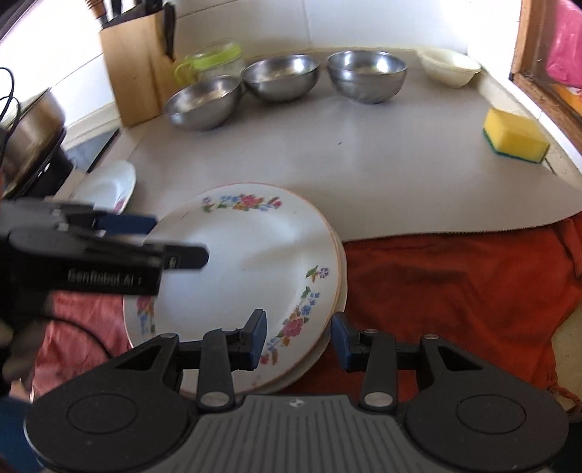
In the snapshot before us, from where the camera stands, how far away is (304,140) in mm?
311

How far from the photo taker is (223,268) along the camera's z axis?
0.687 ft

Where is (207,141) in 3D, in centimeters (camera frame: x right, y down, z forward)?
(-11.2, -12.8, 34.9)

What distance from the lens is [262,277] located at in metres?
0.20

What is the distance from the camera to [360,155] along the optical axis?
0.28 meters

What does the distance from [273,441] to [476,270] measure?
207mm

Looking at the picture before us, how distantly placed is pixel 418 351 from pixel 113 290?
13.1 cm

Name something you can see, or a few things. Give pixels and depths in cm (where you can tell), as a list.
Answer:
- pot (29,131)
- grey mat (331,161): 28.1 cm
- orange cloth (462,292): 17.7 cm
- knife block (134,64): 35.6 cm

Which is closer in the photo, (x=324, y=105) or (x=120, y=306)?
(x=120, y=306)

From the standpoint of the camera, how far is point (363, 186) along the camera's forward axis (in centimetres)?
25.3

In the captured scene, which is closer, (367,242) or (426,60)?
(367,242)

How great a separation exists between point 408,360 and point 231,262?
15.5cm

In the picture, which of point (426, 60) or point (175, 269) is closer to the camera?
point (175, 269)

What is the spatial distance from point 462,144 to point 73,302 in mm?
482

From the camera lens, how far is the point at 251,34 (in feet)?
1.34

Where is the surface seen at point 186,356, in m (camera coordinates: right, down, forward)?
(-0.036, 0.040, 0.083)

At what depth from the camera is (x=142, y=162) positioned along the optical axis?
1.177ft

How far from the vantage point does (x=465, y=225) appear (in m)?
0.21
